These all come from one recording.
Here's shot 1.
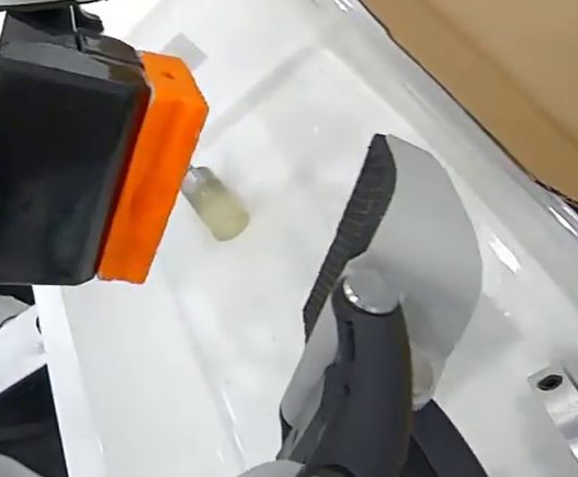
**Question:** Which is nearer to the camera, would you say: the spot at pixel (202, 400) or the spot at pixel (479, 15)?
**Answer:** The spot at pixel (479, 15)

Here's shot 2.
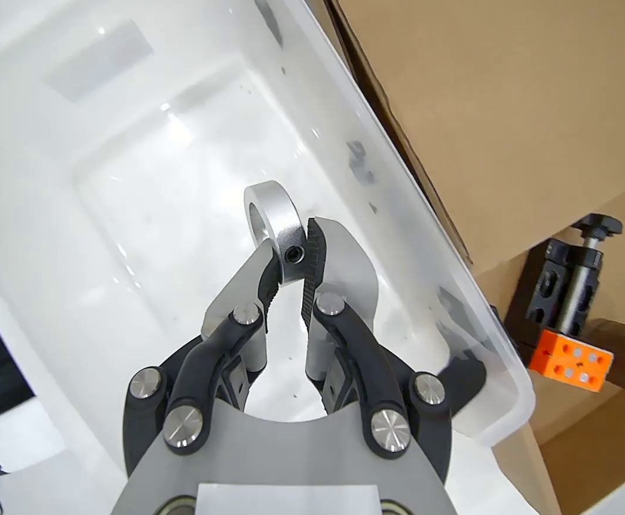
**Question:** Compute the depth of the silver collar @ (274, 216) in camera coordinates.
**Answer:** Approx. 0.113 meters

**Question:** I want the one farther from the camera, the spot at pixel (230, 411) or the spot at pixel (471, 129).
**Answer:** The spot at pixel (471, 129)

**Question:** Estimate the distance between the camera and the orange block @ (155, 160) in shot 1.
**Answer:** Approx. 0.120 meters

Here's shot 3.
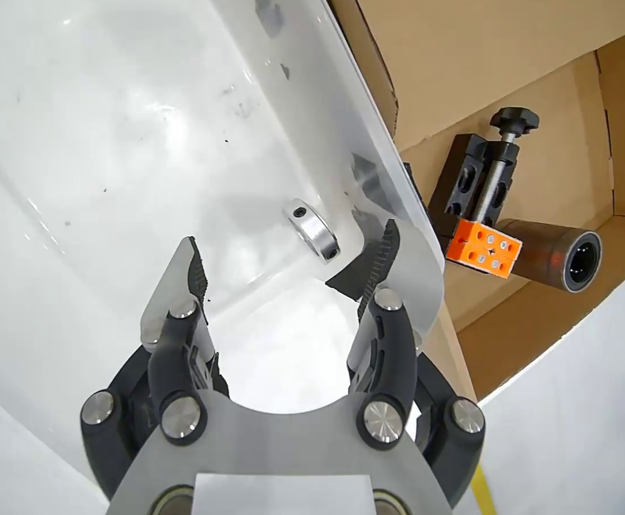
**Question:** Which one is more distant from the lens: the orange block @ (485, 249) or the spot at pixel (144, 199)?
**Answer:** The orange block @ (485, 249)

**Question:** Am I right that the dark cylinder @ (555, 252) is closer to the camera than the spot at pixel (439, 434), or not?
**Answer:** Nope

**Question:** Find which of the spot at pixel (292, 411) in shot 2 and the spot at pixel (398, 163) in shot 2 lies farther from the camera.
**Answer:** The spot at pixel (292, 411) in shot 2

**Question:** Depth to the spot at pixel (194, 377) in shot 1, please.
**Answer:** Approx. 0.329 meters

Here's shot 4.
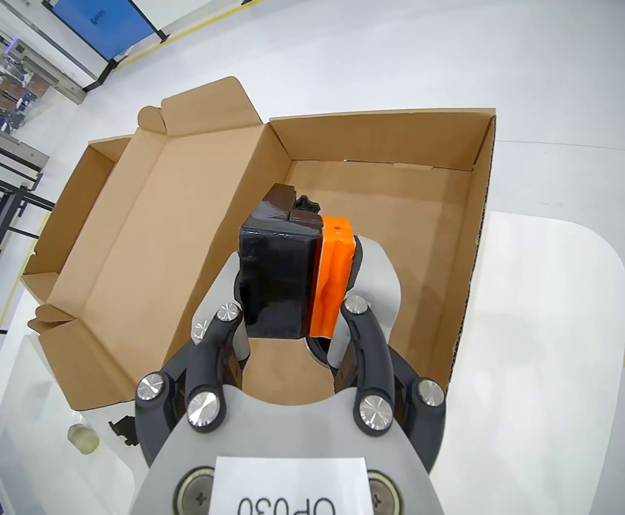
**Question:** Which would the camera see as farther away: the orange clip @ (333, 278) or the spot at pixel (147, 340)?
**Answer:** The spot at pixel (147, 340)

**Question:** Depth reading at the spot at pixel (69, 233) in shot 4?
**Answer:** Approx. 0.493 meters

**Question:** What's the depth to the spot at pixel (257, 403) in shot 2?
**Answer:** Approx. 0.227 meters

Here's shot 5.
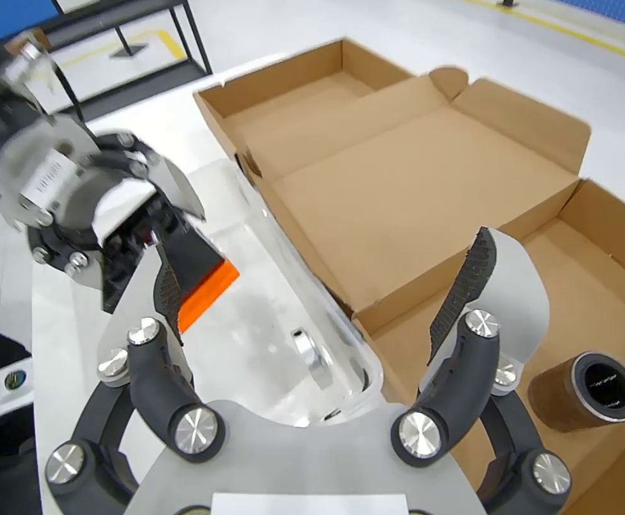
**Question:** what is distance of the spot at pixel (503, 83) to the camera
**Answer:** Approx. 1.691 meters

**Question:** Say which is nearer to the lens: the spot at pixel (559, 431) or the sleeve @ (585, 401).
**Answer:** The sleeve @ (585, 401)

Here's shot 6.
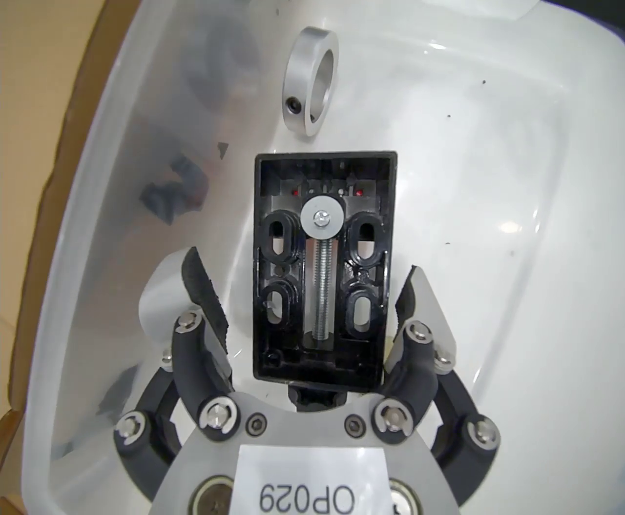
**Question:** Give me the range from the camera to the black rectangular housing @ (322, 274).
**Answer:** Approx. 0.101 meters

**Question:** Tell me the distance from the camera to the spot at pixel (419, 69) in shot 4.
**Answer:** Approx. 1.053 meters

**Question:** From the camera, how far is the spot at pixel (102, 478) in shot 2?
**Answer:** Approx. 0.220 meters

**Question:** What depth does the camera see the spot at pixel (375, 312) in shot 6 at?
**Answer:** Approx. 0.100 meters

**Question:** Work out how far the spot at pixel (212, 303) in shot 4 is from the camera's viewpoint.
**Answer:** Approx. 0.095 meters

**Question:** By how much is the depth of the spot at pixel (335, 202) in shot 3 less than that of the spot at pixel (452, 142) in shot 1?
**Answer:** 0.080 meters

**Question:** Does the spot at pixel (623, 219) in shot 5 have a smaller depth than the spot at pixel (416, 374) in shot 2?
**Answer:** Nope

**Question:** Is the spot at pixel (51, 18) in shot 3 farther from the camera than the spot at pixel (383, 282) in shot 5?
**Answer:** Nope

